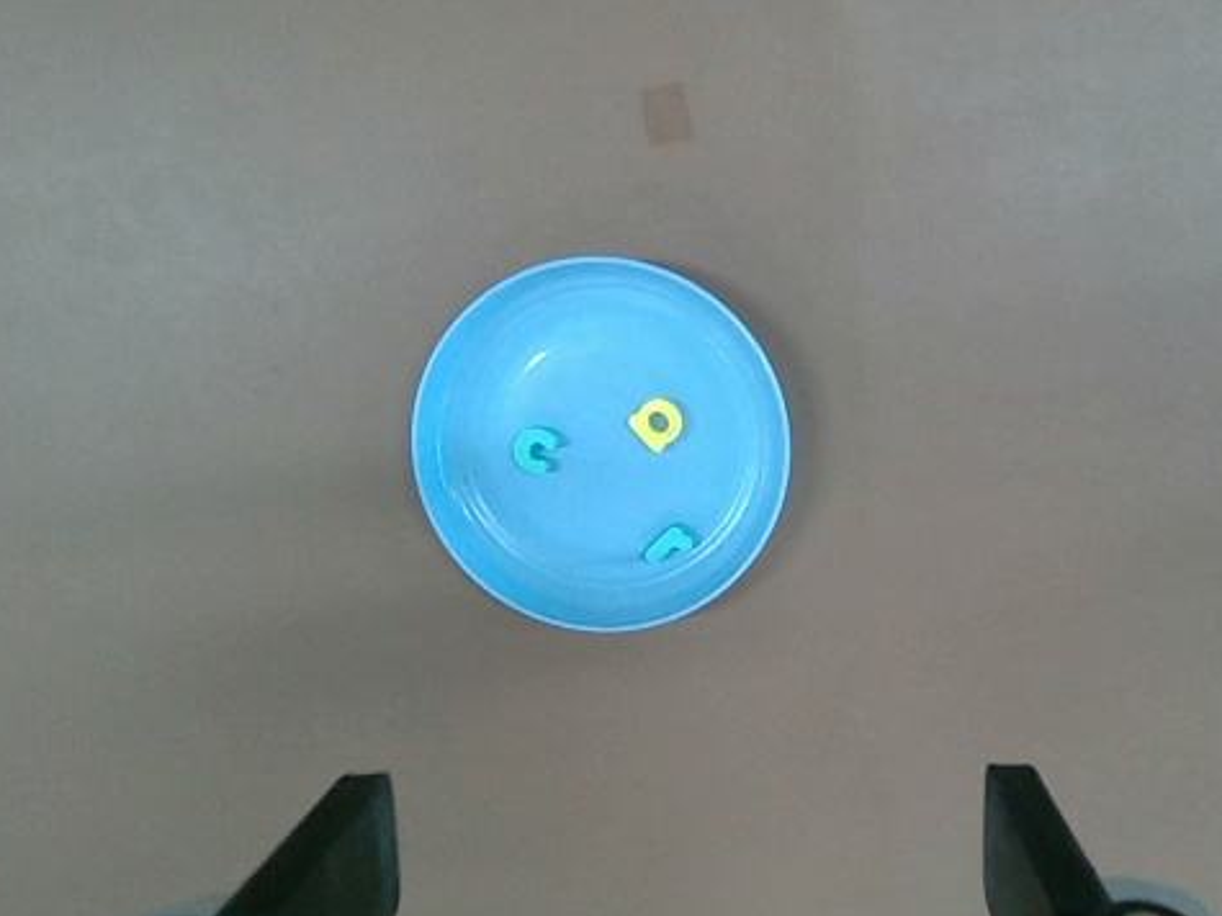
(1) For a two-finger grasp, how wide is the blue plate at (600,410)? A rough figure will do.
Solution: 20 centimeters.
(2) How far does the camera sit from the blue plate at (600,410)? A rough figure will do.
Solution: 53 centimeters.
